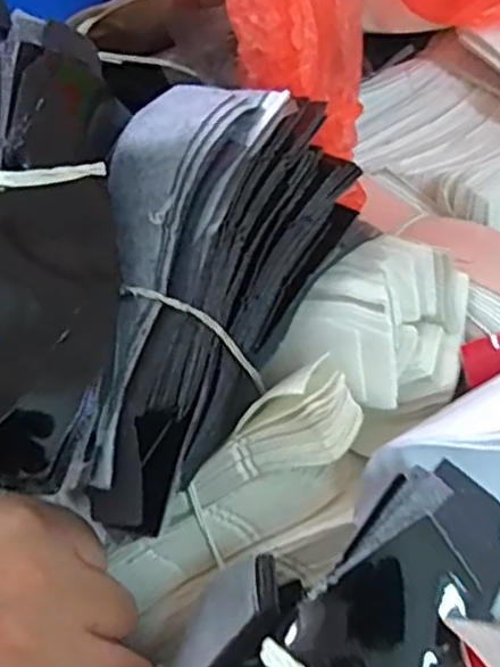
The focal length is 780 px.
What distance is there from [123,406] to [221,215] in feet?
0.25

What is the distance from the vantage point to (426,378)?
0.30 metres

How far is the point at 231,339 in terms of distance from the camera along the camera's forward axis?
0.29 meters

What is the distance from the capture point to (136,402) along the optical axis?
26.4cm

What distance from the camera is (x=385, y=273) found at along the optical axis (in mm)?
302

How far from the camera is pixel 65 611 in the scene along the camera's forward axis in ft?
0.85

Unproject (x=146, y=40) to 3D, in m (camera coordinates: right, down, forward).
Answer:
(-0.046, -0.134, 0.361)

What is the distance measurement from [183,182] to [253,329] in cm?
6.1

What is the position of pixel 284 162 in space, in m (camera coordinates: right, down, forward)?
(0.014, -0.065, 0.296)

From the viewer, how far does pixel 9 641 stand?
0.25m

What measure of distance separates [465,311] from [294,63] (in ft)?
0.40

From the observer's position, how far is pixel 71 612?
0.858 ft

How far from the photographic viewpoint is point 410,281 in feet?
1.01

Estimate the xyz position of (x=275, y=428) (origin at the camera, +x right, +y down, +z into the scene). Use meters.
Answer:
(0.010, 0.034, 0.278)

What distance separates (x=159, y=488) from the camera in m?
0.27

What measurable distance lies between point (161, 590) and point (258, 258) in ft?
0.44

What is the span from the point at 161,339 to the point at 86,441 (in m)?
0.04
